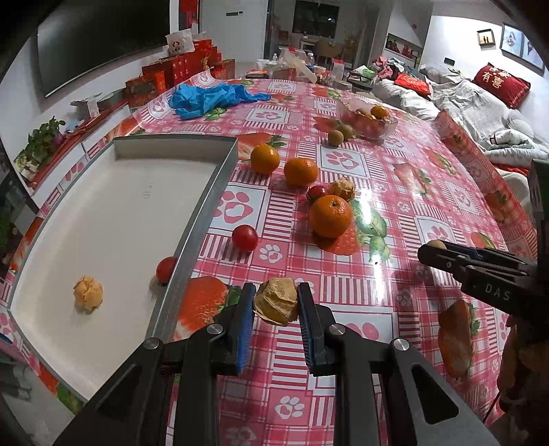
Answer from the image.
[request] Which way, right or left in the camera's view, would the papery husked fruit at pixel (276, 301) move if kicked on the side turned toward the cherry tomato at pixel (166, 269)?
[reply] Right
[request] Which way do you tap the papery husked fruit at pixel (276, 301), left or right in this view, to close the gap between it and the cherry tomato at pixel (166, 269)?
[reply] Left
